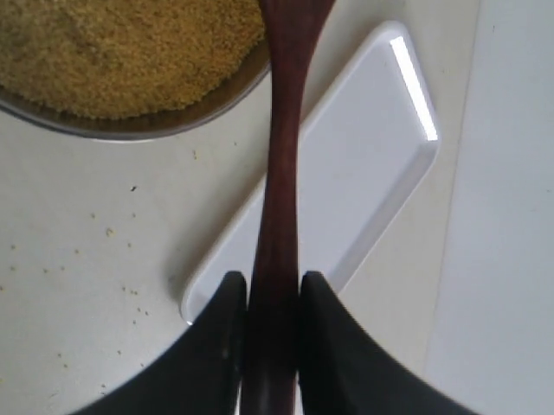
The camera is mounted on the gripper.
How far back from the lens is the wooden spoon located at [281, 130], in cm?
Close to 10.8 cm.
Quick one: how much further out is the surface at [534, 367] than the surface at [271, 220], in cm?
Estimated 50.2 cm.
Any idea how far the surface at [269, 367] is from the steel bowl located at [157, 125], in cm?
Best guess: 9.6 cm.
